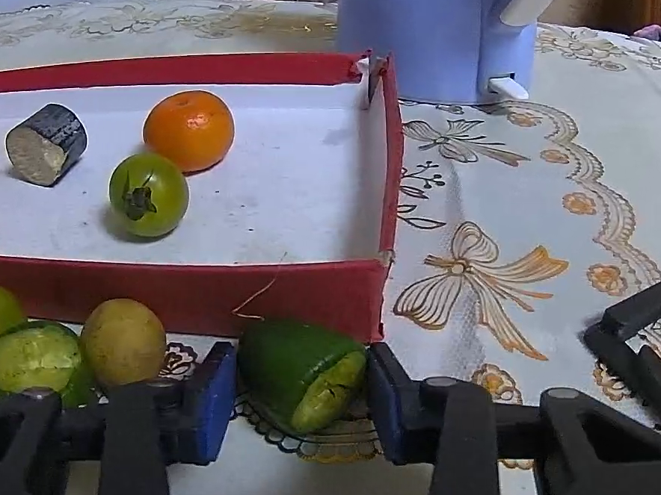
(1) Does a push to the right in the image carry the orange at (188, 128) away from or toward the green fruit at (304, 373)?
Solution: Toward
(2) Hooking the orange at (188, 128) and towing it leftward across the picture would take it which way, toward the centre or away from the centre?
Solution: Away from the centre
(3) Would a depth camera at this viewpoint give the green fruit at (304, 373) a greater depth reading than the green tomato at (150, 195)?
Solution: No
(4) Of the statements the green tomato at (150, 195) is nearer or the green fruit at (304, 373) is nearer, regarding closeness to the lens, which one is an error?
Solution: The green tomato is nearer
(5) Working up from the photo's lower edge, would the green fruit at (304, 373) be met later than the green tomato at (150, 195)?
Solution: No
